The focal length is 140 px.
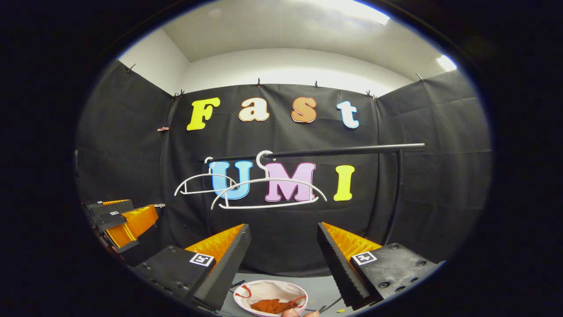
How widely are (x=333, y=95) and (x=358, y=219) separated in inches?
50.57

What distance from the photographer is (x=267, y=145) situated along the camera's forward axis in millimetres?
1003

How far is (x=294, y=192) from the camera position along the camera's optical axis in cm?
96.5

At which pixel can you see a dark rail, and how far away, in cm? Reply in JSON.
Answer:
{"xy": [343, 151], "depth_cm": 29.2}

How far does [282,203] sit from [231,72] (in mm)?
1597

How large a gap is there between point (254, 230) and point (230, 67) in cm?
193.6

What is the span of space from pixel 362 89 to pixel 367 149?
5.090ft

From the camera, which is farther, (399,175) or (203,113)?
(203,113)

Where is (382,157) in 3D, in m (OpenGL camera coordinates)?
(0.885, 0.043, -1.022)

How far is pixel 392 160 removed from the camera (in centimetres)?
94.0

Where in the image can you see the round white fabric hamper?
(246, 295)

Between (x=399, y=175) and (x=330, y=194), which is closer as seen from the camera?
(x=399, y=175)

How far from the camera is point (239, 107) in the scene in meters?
1.00

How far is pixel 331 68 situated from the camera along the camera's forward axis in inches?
49.14

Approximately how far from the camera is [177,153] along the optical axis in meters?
0.90

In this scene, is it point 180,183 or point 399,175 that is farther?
point 180,183

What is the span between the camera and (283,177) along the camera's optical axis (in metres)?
0.97

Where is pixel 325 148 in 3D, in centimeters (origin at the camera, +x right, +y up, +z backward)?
(32.7, 12.1, -103.3)

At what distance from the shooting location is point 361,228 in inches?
38.31

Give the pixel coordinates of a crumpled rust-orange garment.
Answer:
(272,305)
